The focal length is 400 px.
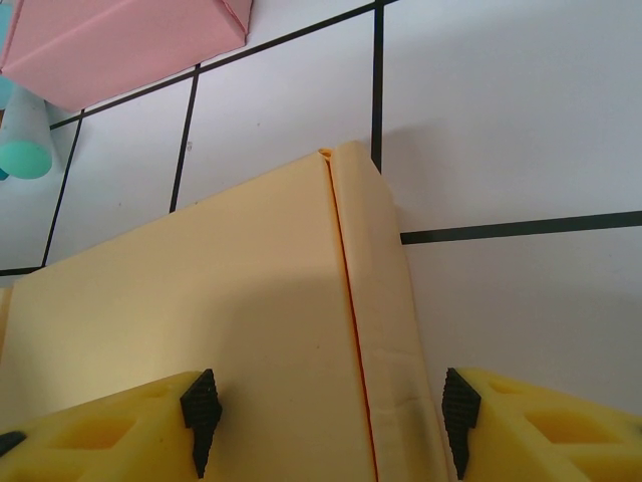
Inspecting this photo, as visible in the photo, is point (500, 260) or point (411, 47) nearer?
point (500, 260)

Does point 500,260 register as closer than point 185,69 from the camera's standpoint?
Yes

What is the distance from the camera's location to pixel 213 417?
93 mm

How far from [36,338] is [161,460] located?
11.0 cm

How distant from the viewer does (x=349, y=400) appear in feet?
0.273

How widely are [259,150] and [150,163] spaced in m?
0.070

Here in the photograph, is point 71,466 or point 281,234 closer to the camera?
point 71,466

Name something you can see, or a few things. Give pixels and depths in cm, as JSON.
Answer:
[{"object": "pink box", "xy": [120, 40], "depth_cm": 19.4}, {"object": "paper box", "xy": [201, 301], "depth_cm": 11.0}]

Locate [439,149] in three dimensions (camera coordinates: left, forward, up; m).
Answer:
(-0.039, 0.130, 0.031)

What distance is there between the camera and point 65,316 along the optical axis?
0.455ft

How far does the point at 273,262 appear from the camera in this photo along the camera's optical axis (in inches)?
3.99

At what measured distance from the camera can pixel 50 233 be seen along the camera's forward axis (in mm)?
230

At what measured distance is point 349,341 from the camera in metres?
0.087

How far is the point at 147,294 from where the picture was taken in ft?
0.399

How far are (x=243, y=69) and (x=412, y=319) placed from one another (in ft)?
0.469

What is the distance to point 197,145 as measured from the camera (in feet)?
0.619

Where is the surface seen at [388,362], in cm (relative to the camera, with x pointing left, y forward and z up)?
(-1.5, 8.8, -2.6)

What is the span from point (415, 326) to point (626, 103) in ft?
0.277
